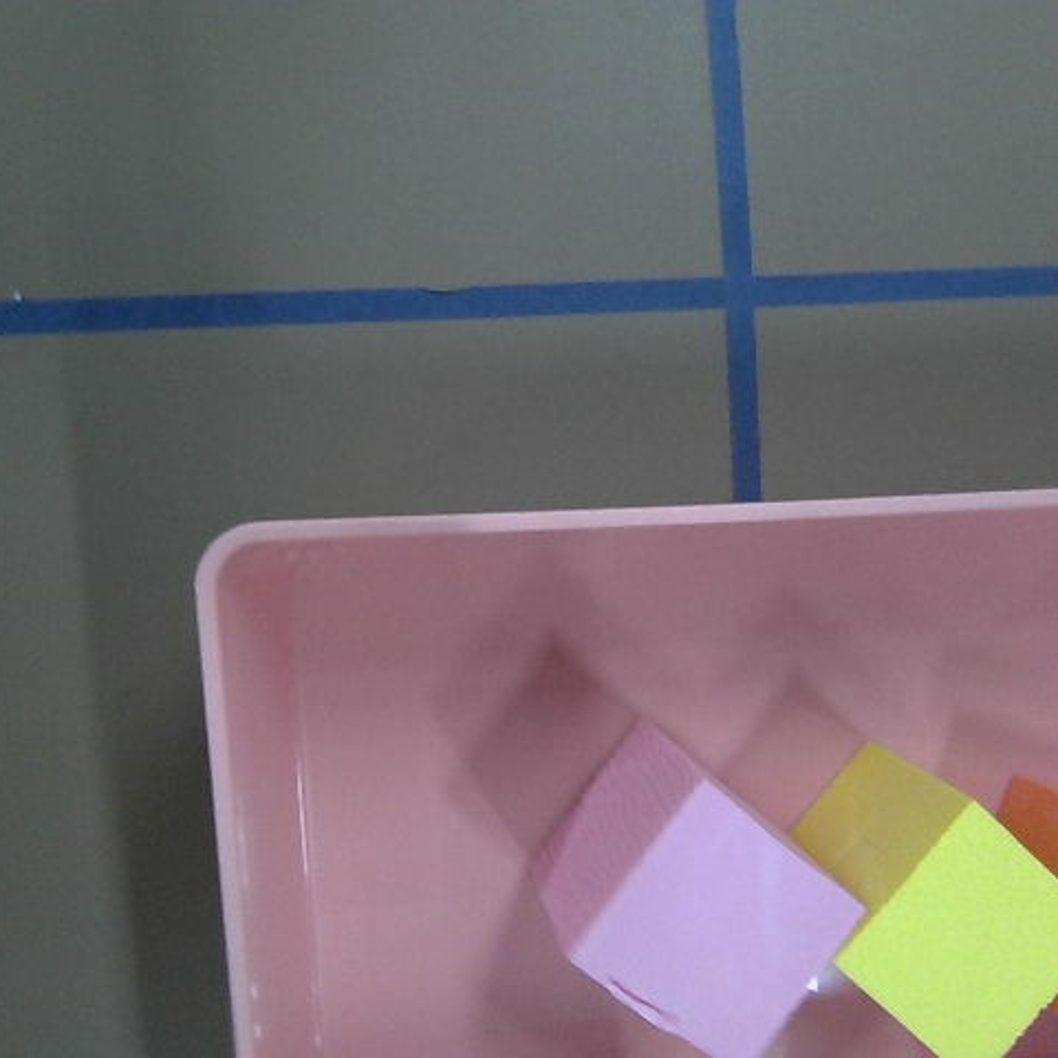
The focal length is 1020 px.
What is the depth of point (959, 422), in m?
0.349
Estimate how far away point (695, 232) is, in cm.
33.2
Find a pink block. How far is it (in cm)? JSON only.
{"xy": [706, 924], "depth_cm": 26.2}
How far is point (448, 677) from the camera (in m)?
0.321
